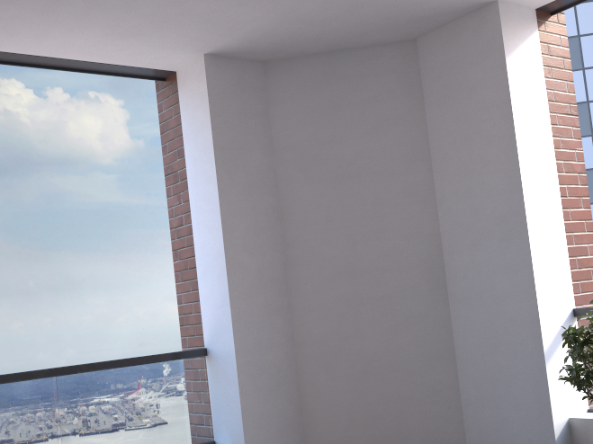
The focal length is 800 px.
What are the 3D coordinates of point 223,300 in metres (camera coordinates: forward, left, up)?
(4.84, 0.44, -0.48)

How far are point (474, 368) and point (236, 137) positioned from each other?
2.04 metres

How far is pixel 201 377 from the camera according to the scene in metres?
4.98

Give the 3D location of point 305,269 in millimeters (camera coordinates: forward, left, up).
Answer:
(5065, -58, -301)

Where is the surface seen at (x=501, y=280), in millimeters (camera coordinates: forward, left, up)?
(4594, -1189, -342)

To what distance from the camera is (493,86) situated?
15.2 feet

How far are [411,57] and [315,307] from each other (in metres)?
1.70

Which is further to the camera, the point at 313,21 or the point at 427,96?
the point at 427,96

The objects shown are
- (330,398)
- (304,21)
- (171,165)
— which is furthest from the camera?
(171,165)

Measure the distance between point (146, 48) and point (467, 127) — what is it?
1958 mm

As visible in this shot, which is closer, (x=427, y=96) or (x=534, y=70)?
(x=534, y=70)

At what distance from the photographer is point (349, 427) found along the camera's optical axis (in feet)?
16.1

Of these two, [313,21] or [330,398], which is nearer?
[313,21]

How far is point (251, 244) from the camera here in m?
4.95

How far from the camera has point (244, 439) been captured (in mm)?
4689

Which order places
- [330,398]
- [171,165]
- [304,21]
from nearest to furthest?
[304,21] → [330,398] → [171,165]

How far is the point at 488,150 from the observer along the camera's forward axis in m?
4.67

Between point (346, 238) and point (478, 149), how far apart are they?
0.98 metres

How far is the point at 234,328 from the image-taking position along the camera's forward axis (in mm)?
4775

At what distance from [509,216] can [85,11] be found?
2.55 m

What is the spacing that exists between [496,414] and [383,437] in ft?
2.34

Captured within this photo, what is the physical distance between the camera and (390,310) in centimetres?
496

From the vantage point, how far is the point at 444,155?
4.94 meters
